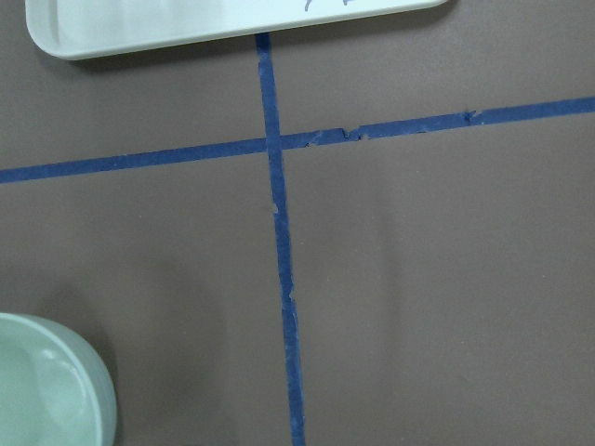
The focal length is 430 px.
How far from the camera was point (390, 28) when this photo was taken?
291mm

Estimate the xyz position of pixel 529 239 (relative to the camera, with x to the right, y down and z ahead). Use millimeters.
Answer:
(148, 11, 276)

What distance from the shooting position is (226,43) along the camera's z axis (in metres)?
0.302

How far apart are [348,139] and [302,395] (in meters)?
0.173

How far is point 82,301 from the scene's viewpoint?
0.993 ft

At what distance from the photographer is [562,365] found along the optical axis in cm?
27.0

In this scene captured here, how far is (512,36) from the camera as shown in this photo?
283 mm

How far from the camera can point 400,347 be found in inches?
11.05

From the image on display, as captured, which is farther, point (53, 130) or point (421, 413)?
point (53, 130)

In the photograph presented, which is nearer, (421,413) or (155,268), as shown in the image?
(421,413)

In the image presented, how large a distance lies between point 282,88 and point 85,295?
0.200 m

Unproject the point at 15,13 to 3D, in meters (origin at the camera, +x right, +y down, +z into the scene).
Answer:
(-0.210, -0.155, 0.317)

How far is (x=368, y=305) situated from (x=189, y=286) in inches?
4.83

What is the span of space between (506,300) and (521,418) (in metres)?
0.075

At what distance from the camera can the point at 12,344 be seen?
288 mm

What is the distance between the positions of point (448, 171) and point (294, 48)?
0.440ft

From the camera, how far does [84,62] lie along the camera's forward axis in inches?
12.23

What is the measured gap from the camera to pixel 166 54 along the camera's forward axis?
0.306 m

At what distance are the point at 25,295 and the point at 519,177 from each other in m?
0.349

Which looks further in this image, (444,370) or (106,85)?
(106,85)

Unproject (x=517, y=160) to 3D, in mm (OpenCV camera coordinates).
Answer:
(142, -40, 279)
